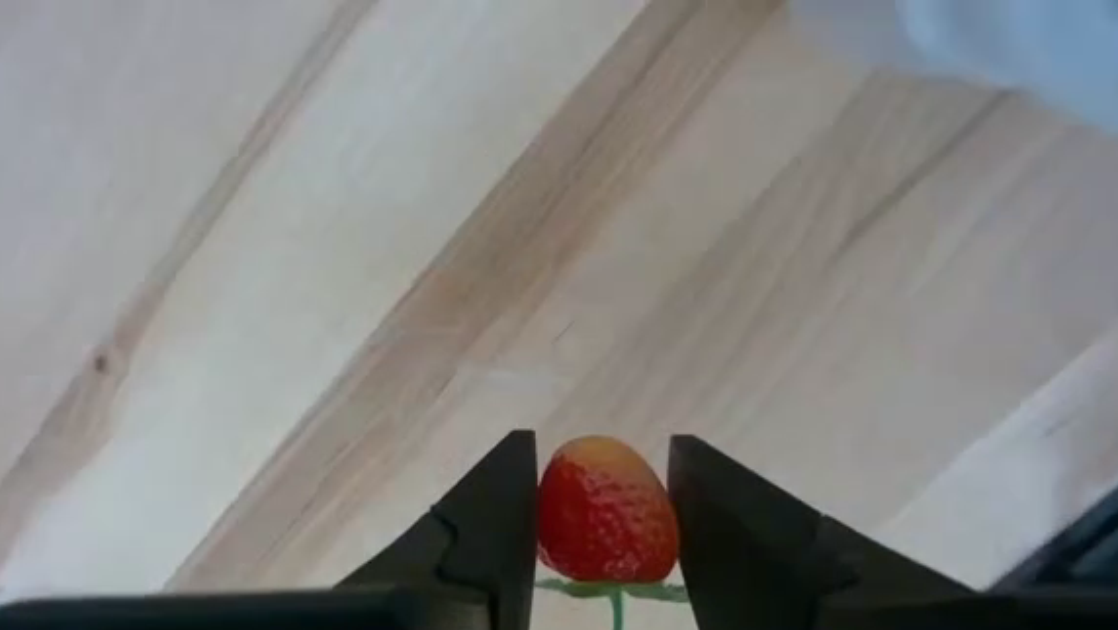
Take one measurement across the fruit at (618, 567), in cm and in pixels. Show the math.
Actual span ≈ 1.8 cm
Endpoints: (560, 574), (677, 560)
Apparent span = √((677 - 560)² + (574 - 560)²) = 118 px
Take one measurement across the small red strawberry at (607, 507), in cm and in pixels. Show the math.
Actual span ≈ 2.3 cm
Endpoints: (607, 437), (607, 582)
Apparent span = 582 - 437 = 145 px
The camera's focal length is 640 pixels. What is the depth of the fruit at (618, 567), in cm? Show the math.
Distance = focal length · actual span / apparent span = 640 · 1.8 / 118 = 9.8 cm
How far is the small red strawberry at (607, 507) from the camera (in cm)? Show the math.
Distance = focal length · actual span / apparent span = 640 · 2.3 / 145 = 10.2 cm
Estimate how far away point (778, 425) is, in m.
0.17
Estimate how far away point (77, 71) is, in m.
0.13
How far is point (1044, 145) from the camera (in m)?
0.15
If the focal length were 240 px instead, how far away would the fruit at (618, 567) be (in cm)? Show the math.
Distance = focal length · actual span / apparent span = 240 · 1.8 / 118 = 3.7 cm
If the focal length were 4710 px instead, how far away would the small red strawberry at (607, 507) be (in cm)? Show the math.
Distance = focal length · actual span / apparent span = 4710 · 2.3 / 145 = 74.7 cm
